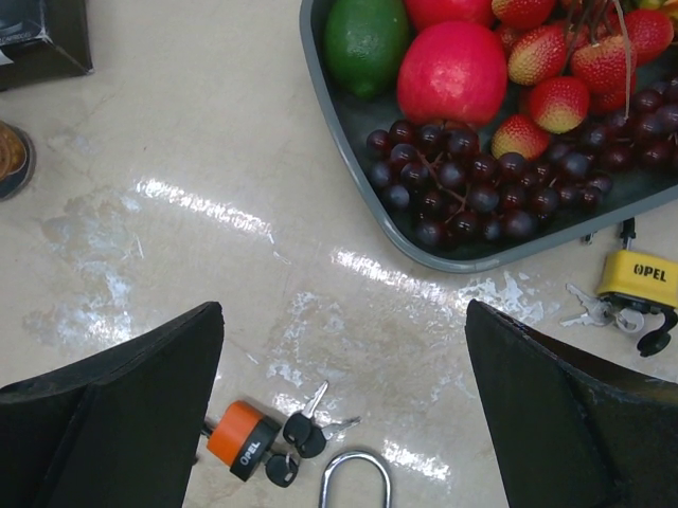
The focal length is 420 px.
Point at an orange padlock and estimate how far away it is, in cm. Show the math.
Location: (244, 436)
Edge pixels: (224, 463), (259, 411)
Apparent size = sqrt((259 - 224)**2 + (463 - 411)**2) = 63 px
Actual size ~ 4.5 cm
Depth = focal length * actual size / apparent size = 420 * 4.5 / 63 = 30.0 cm
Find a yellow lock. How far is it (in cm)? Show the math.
Location: (639, 275)
Edge pixels: (637, 298), (643, 253)
Apparent size = sqrt((643 - 637)**2 + (298 - 253)**2) = 45 px
Actual size ~ 3.4 cm
Depth = focal length * actual size / apparent size = 420 * 3.4 / 45 = 31.7 cm
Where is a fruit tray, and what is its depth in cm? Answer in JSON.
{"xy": [629, 193], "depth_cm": 30.4}
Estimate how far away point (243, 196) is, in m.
0.351
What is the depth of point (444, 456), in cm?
32.0
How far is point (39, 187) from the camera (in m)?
0.364
